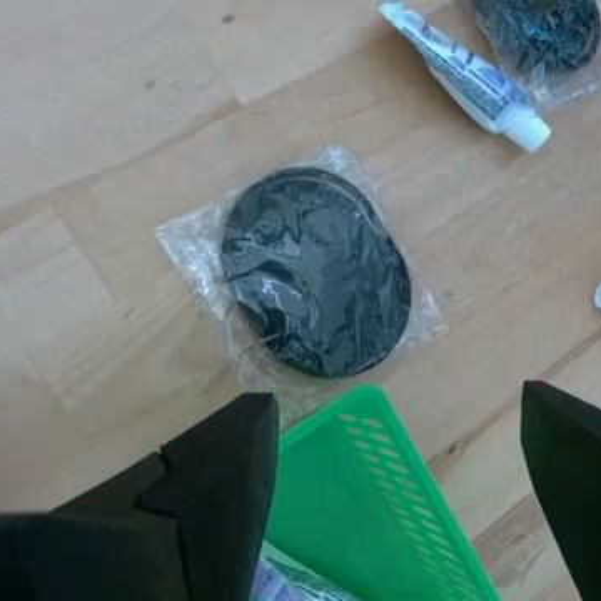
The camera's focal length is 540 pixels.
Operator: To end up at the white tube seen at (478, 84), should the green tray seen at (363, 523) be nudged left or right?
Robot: right
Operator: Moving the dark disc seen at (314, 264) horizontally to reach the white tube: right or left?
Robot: right
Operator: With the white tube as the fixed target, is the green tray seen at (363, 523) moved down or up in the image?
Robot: up
